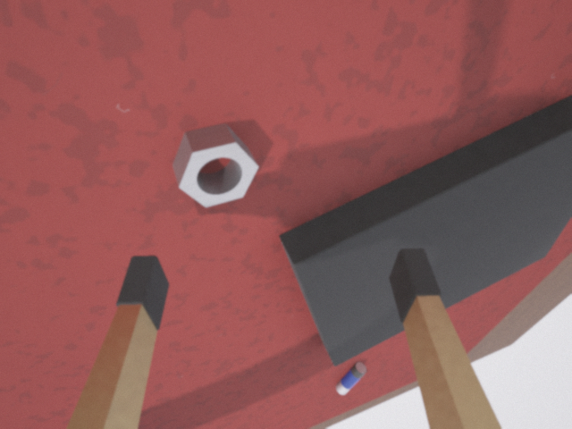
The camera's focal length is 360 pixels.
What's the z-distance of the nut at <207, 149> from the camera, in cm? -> 11.9 cm
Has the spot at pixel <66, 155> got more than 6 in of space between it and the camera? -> Nope
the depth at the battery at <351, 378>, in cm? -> 39.7 cm
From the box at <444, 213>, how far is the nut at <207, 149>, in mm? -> 138 mm
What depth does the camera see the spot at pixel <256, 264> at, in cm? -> 19.7 cm
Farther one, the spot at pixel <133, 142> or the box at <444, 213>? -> The box at <444, 213>
